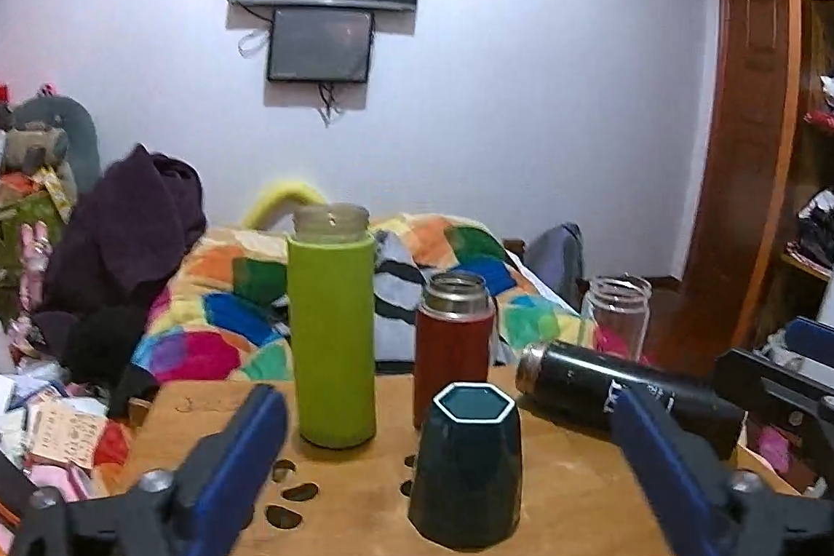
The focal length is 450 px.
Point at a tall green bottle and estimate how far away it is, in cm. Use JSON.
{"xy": [332, 245], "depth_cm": 28.1}
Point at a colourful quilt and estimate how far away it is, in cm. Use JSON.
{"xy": [218, 317], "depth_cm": 68.2}
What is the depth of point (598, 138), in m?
2.08
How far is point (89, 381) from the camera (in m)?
0.58
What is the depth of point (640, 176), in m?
2.25
